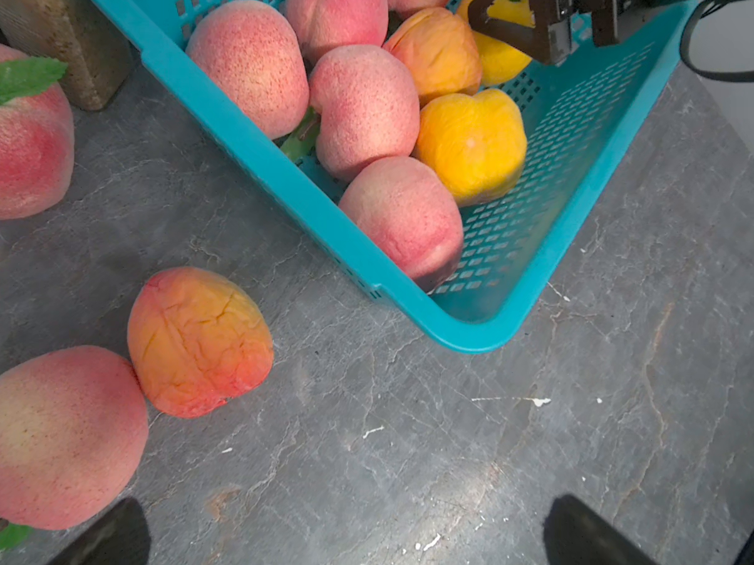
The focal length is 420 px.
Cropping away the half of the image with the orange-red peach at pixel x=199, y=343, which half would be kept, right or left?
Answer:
right
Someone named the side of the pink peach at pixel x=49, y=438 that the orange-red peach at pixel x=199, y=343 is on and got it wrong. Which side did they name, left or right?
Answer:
left
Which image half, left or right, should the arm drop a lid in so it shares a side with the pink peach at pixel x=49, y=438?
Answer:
left
